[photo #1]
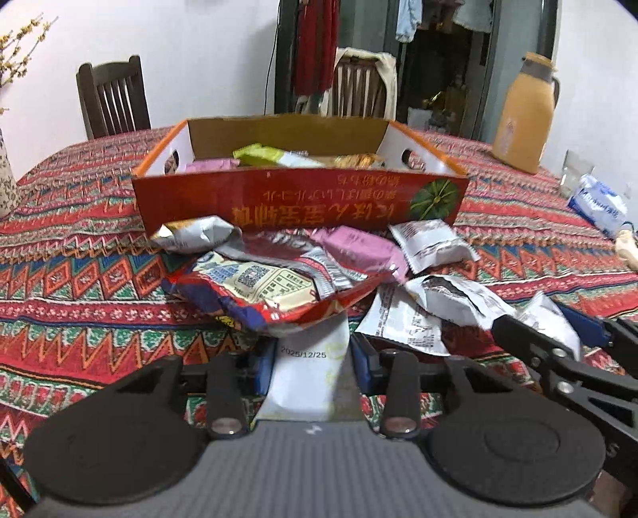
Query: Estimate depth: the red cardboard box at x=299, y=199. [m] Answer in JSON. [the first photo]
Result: {"result_m": 0.255}
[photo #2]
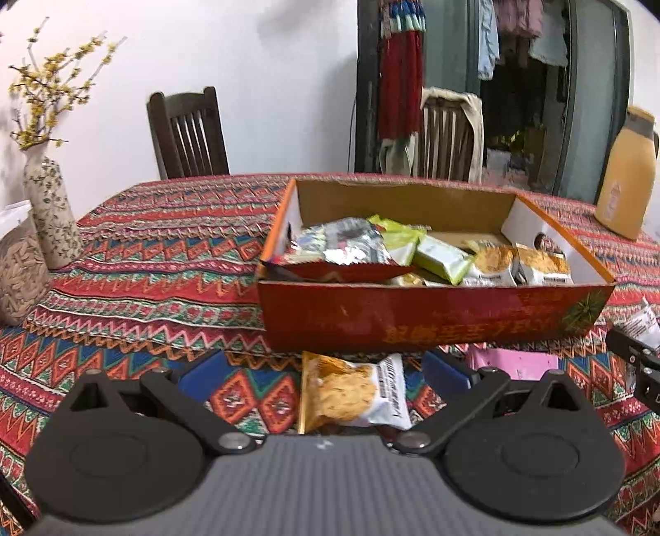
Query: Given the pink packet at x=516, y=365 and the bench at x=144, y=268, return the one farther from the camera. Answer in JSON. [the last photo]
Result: {"result": "bench"}
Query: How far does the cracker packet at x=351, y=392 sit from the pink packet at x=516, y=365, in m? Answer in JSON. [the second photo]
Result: {"result_m": 0.127}
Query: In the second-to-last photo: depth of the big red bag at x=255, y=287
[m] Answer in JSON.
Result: {"result_m": 0.150}
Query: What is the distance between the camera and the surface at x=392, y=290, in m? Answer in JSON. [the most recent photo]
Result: {"result_m": 0.192}
